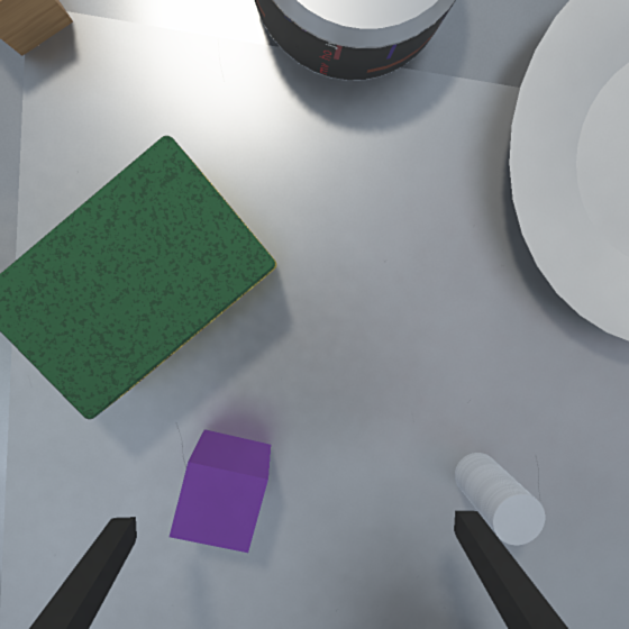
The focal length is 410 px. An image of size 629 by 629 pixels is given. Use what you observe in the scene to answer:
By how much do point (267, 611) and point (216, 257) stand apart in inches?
7.07

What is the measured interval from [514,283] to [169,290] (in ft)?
0.511

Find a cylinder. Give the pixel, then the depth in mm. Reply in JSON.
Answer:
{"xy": [500, 499], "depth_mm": 167}

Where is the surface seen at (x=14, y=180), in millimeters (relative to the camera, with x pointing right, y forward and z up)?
(-129, 174, 58)

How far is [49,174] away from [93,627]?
21.4cm

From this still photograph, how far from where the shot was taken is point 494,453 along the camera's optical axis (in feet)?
0.667

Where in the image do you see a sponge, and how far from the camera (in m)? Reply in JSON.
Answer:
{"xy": [129, 279], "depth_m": 0.146}

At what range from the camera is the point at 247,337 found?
0.188 m

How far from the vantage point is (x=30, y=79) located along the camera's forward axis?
6.65 inches

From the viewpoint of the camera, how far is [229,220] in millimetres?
146

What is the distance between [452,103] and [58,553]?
277 mm

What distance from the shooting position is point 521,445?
0.204 meters

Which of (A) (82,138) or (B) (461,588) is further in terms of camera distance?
(B) (461,588)

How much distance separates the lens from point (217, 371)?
0.188 meters

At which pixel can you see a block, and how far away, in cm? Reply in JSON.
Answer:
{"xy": [222, 492], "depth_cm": 16.1}

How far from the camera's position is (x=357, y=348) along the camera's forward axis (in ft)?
0.630

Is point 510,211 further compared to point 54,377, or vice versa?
point 510,211

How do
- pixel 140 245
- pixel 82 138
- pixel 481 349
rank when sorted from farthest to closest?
pixel 481 349
pixel 82 138
pixel 140 245

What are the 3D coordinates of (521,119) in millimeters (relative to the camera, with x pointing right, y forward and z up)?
(87, 170, 82)

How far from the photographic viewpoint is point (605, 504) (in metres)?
0.211
